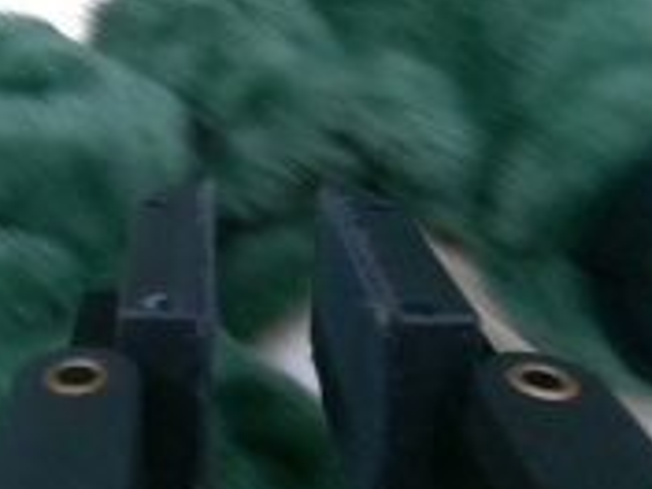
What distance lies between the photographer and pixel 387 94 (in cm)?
14.9

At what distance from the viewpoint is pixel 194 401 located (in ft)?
0.245

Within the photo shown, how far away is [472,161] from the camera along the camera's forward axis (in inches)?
5.80

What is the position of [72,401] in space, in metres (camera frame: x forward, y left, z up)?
(0.065, 0.021, -0.013)

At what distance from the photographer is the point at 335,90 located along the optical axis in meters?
0.149

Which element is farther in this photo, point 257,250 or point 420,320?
point 257,250

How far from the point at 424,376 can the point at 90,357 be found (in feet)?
0.100

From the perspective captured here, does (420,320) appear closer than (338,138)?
Yes

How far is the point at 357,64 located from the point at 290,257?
38mm

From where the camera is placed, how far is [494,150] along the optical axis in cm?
14.4

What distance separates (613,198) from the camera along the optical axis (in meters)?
0.130

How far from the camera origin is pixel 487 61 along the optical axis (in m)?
0.143

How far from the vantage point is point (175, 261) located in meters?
0.082

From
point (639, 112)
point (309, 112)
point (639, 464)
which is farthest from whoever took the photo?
point (309, 112)

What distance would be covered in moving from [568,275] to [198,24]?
0.076 metres

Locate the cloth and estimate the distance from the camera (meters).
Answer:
(431, 24), 0.146 meters

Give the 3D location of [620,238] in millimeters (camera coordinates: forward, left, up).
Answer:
(132, -44, 1)

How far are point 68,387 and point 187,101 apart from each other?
0.085 m
